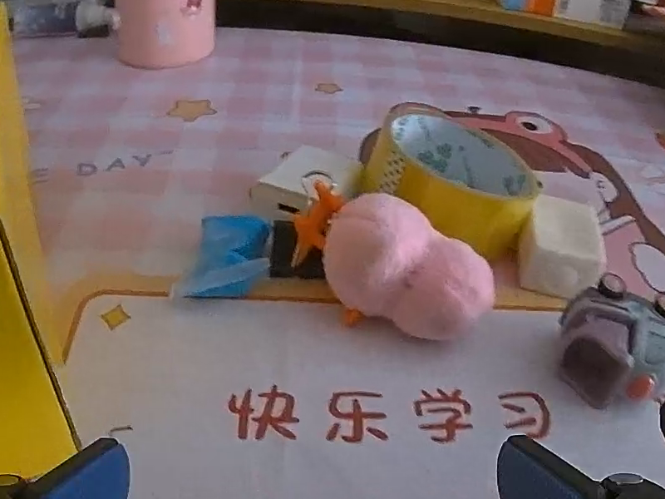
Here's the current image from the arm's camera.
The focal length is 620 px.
Estimate the actual length of the pink plush toy seen at (389, 266).
roughly 73 millimeters

how wide is the pink plush toy seen at (389, 266), more than 20 millimeters? (Y/N)
Y

Give me the range from the camera to the pink plush toy seen at (389, 266).
roughly 252 millimeters

